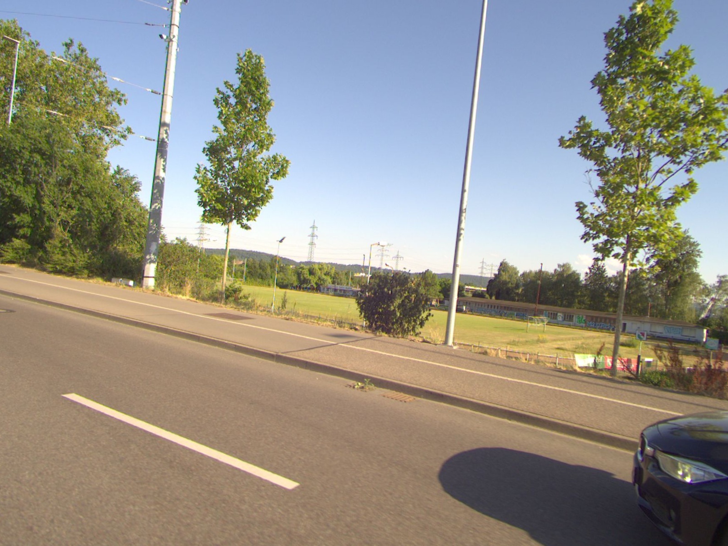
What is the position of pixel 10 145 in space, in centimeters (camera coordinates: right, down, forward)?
(-1747, -602, 2251)

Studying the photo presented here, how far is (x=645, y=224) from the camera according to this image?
375 inches

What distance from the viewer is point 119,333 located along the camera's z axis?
349 inches

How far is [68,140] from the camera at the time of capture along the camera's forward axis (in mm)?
28499

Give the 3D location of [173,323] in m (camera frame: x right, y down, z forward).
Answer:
(-4.39, 1.13, 10.36)

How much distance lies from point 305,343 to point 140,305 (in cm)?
631

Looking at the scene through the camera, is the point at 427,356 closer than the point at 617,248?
Yes

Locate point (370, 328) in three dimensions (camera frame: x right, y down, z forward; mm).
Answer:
(194, 1601, 13347)

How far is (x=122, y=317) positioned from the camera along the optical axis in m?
10.6

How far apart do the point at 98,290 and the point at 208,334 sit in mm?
8991

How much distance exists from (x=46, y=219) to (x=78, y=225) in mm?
4045

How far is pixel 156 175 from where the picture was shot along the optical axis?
17.9m

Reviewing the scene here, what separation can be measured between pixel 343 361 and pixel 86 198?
2417 centimetres

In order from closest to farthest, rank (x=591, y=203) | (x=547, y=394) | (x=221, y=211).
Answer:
(x=547, y=394) < (x=591, y=203) < (x=221, y=211)

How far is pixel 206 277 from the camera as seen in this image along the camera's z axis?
2353 centimetres

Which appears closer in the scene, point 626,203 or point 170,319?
point 626,203

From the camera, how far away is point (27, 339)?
7.22 meters

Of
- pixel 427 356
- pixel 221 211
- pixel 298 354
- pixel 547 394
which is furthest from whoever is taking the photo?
pixel 221 211

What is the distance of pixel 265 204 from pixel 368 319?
5.55 metres

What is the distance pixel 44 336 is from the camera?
7.65 metres

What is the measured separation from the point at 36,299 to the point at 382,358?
385 inches

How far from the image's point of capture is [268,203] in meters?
15.8
